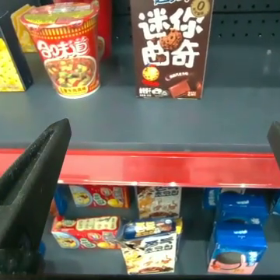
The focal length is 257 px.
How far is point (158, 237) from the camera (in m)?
0.49
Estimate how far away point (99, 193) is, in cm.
65.9
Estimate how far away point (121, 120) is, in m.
0.32
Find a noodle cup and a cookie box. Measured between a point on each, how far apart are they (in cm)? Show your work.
Noodle cup: pixel (68, 47), depth ~ 31.3 cm
Cookie box: pixel (170, 47), depth ~ 30.6 cm
Offset across the image ~ 12.3 cm
Depth offset = 31.3 - 30.6 = 0.7 cm
Distance = sqrt(offset across the image**2 + depth offset**2) = sqrt(12.3**2 + 0.7**2) = 12.3 cm
